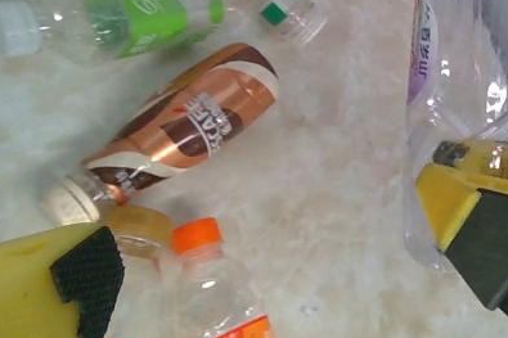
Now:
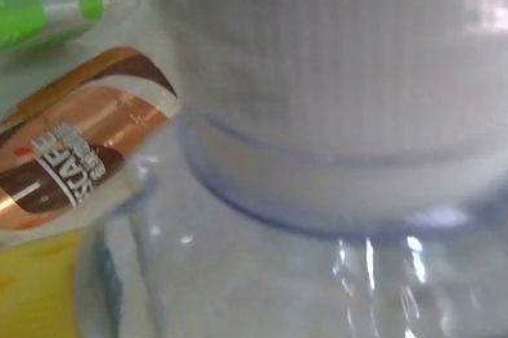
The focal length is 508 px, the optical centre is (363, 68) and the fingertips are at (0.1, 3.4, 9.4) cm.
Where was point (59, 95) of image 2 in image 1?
[199, 74]
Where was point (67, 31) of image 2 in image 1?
[198, 32]
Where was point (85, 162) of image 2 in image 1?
[218, 121]
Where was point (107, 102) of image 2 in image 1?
[231, 80]
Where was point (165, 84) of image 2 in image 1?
[269, 68]
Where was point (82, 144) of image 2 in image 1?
[216, 108]
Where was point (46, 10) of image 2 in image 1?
[189, 16]
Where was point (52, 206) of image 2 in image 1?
[199, 152]
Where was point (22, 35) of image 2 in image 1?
[173, 33]
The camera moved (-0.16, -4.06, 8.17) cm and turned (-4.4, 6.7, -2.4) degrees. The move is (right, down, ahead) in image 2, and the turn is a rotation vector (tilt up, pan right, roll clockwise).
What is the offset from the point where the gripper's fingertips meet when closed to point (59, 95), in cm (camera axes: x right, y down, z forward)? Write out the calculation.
In image 1: (199, 74)
Lens distortion: small
With the camera's turn undone = (199, 74) rotated by (4.4, -6.7, 2.4) degrees = (131, 26)
Parallax in x = 131 − 59 = 72 px
Pixels from centre = 131 − 363 = -232 px
Depth = (focal length × move right − pixels from centre × move ahead) / parallax = (508 × (-0.16) − (-232) × 8.17) / 72 = (-81.28 − (-1895.44)) / 72 = 1814.16 / 72 = 25.2 cm
Right of the camera ≈ -15.2 cm
Down from the camera ≈ 1.4 cm
From the fingertips = (right, down, depth) − fingertips = (-15.2, 1.4, 25.2) − (0.1, 3.4, 9.4) = (-15.3, -2.0, 15.8) cm
Between the fingers? no
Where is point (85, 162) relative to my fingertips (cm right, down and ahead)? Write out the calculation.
In image 1: (218, 121)
Lens distortion: small
With the camera's turn undone = (218, 121) rotated by (4.4, -6.7, 2.4) degrees = (151, 76)
Parallax in y = 76 − 162 = -86 px
Pixels from centre = 76 − 68 = 8 px
Depth = (focal length × move down − pixels from centre × move ahead) / parallax = (508 × (-4.06) − 8 × 8.17) / (-86) = (-2062.48 − 65.36) / (-86) = -2127.84 / (-86) = 24.7 cm
Right of the camera = (x − centre x) × depth / focal length = (85 − 363) × 24.7 / 508 = -13.5 cm
Down from the camera = (y − centre y) × depth / focal length = (162 − 68) × 24.7 / 508 = 4.6 cm
From the fingertips = (right, down, depth) − fingertips = (-13.5, 4.6, 24.7) − (0.1, 3.4, 9.4) = (-13.6, 1.2, 15.3) cm
Between the fingers? no
